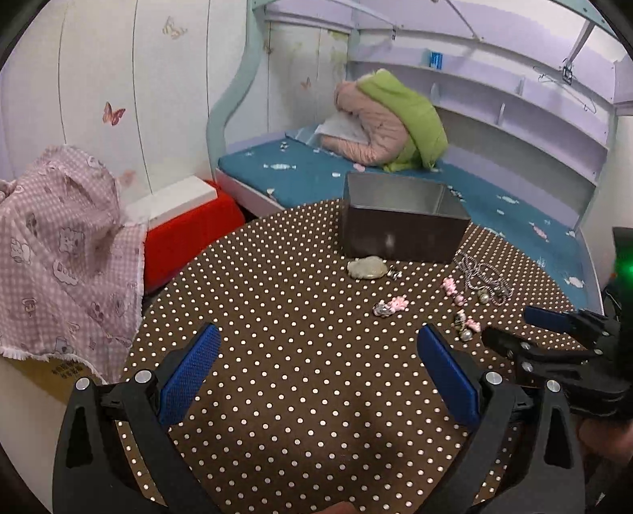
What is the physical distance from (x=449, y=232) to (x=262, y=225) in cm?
23.9

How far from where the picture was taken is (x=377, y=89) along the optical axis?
1070 millimetres

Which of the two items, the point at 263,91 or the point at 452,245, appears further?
the point at 263,91

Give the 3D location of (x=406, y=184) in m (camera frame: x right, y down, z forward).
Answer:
(0.123, -0.098, 0.311)

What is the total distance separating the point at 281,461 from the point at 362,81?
4.824 ft

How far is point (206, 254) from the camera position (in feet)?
0.926

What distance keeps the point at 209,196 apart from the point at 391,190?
98.1cm

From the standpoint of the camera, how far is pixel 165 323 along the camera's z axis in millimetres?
205

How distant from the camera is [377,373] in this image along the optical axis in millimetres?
183

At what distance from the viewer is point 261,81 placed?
118.0cm

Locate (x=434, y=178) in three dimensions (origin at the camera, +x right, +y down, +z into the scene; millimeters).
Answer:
(644, -430, 1199)

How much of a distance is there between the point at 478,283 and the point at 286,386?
248mm

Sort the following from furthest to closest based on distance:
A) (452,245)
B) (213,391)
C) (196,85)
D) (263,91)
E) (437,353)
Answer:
(263,91) > (196,85) > (452,245) > (213,391) > (437,353)

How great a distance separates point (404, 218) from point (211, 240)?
1.090 m

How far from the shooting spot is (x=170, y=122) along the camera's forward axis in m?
0.970

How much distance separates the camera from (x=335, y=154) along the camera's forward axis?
1354mm

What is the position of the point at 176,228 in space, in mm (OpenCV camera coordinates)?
(-622, -124, 971)

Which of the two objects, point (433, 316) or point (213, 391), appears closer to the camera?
point (213, 391)

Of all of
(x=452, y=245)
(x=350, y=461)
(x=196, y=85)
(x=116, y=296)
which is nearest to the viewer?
(x=350, y=461)

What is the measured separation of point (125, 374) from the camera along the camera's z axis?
155 millimetres

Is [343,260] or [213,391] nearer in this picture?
[213,391]

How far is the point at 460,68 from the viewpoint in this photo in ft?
3.298

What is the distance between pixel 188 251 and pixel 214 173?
0.517 metres
